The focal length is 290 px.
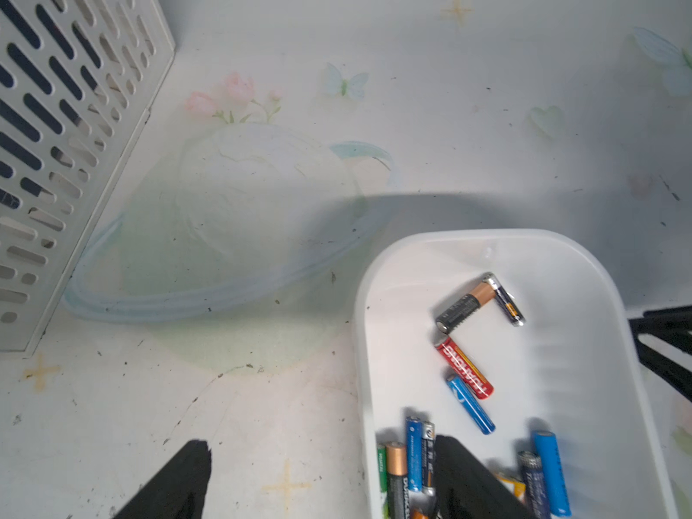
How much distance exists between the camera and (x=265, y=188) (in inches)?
9.24

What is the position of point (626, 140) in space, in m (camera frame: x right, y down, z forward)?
(0.265, -0.106, 0.308)

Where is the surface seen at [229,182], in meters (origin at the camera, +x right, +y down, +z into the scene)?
(-0.095, -0.058, 0.231)

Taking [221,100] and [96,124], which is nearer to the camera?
[96,124]

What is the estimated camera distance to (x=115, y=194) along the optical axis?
0.700ft

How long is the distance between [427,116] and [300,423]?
26.4 cm

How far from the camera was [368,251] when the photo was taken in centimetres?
23.7

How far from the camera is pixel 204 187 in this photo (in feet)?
0.74

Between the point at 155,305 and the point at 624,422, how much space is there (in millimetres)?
307

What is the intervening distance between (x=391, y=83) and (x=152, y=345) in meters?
0.29

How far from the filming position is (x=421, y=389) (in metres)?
0.22

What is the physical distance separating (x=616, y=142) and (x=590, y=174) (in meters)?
0.05

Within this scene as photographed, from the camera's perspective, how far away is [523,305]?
0.25 m

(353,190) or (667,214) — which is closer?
(353,190)

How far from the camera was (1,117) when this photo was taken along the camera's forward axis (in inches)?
5.26

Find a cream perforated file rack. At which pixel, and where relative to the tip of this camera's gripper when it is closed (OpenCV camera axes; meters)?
[27,157], offset (-0.171, -0.109, 0.058)

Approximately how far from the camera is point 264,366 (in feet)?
0.67

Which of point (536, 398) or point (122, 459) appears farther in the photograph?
point (536, 398)
